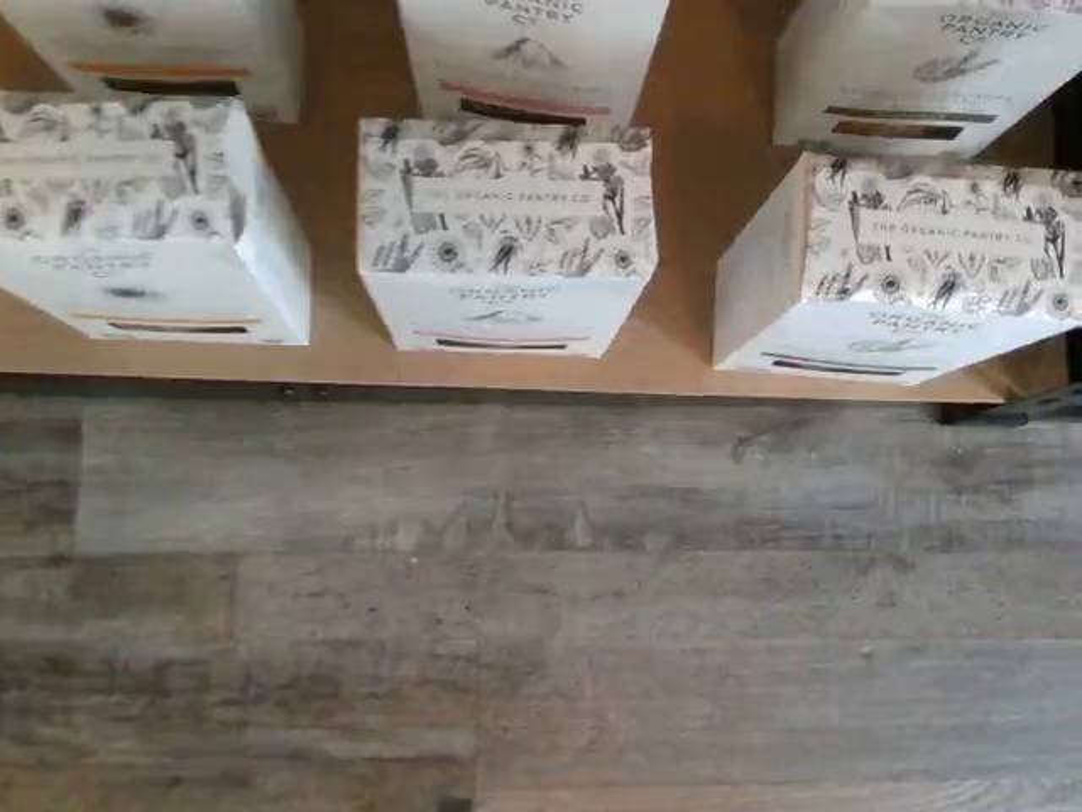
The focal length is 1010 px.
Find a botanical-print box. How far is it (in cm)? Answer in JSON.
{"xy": [509, 237], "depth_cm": 41.2}
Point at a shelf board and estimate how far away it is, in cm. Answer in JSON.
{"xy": [719, 164], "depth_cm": 61.3}
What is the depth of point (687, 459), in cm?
66.2
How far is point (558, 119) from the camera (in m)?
0.564
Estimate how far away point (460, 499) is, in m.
0.648
